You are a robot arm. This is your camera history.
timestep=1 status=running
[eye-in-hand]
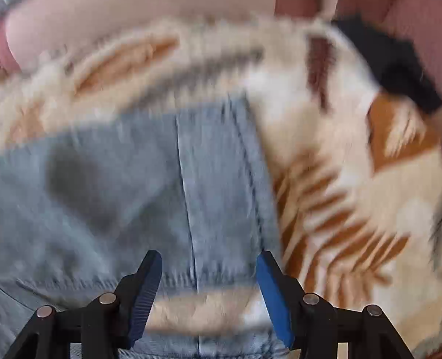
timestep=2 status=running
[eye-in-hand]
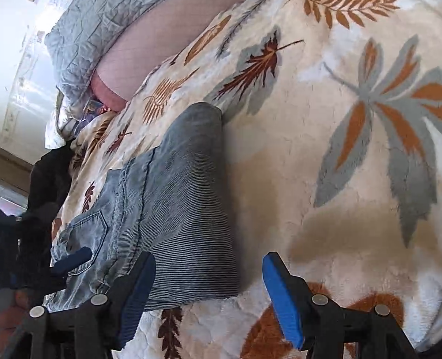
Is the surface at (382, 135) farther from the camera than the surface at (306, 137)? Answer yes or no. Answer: no
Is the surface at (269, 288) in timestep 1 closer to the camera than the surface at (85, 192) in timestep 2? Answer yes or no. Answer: yes
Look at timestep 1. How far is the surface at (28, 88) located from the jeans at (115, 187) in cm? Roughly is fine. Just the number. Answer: 33
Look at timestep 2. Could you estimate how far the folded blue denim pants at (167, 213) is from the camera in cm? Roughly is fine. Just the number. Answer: 18
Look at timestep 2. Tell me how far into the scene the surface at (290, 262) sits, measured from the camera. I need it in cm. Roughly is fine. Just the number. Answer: 12
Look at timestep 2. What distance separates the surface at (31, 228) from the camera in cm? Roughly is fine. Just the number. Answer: 14
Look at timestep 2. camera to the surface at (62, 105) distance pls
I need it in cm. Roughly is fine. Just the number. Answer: 72
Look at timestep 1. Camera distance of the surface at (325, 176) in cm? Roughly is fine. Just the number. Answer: 19
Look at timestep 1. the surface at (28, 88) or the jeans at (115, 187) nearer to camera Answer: jeans at (115, 187)
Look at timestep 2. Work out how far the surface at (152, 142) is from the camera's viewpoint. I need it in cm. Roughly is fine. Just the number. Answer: 35
